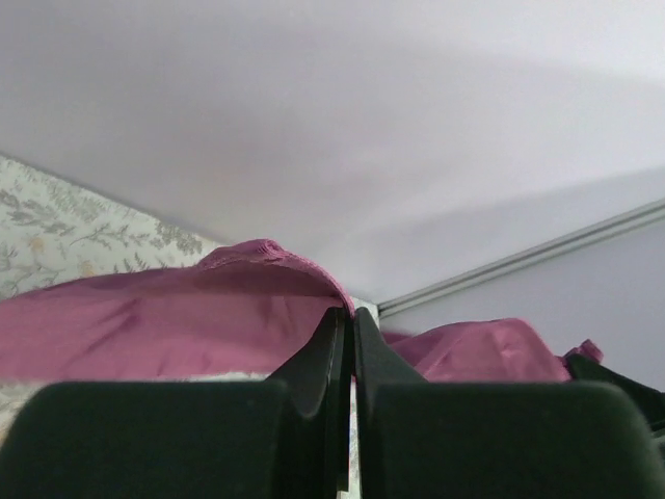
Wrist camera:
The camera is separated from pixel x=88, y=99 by 18.1 inches.
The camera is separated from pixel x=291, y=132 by 21.1 inches.
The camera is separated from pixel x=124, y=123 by 19.5 inches.
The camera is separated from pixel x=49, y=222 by 20.9 inches.
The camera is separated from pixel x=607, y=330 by 32.6 inches.
